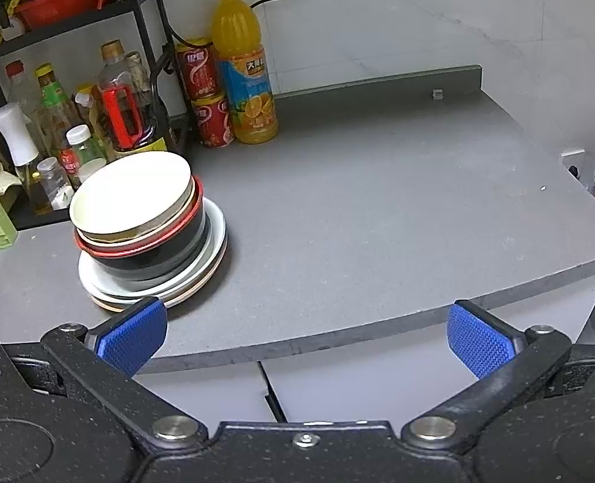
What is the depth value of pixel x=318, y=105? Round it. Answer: It's roughly 77 cm from the lens.
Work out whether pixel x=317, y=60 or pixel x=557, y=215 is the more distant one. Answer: That's pixel x=317, y=60.
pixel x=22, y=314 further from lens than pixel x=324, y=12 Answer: no
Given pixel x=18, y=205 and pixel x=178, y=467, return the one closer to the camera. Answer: Closer: pixel x=178, y=467
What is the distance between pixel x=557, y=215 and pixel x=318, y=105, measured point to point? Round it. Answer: They're about 46 cm apart.
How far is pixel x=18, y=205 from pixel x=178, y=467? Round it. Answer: Roughly 81 cm in a straight line.
